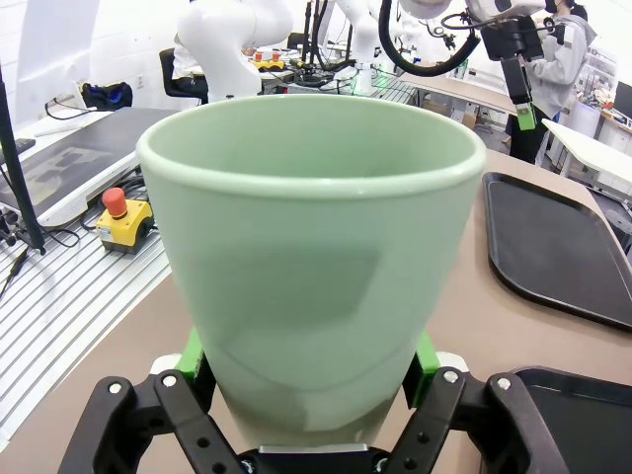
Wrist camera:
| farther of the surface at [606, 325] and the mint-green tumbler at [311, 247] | surface at [606, 325] |
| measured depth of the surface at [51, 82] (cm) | 75.8 |
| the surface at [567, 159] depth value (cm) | 113.7 |
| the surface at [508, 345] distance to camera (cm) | 29.9 |
